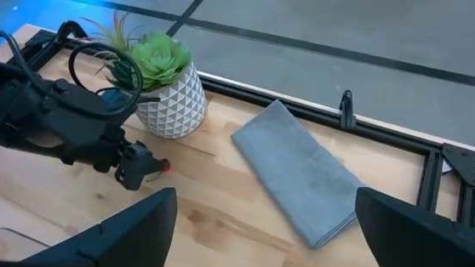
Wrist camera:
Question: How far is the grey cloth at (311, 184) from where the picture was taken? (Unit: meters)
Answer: 0.442 m

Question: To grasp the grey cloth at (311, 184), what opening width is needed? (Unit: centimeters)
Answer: 11.8 cm

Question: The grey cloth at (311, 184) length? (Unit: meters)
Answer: 0.236 m

